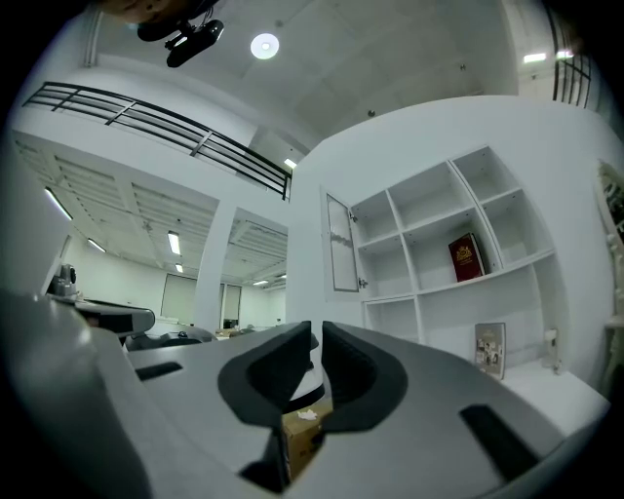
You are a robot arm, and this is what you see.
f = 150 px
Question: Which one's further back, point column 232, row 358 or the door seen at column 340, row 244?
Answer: door seen at column 340, row 244

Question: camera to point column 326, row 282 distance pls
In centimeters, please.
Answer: 61.8

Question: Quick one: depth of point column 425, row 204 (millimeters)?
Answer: 859

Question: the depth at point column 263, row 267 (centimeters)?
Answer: 469.4

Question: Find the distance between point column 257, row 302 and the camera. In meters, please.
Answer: 6.639

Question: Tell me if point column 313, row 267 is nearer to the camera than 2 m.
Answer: Yes

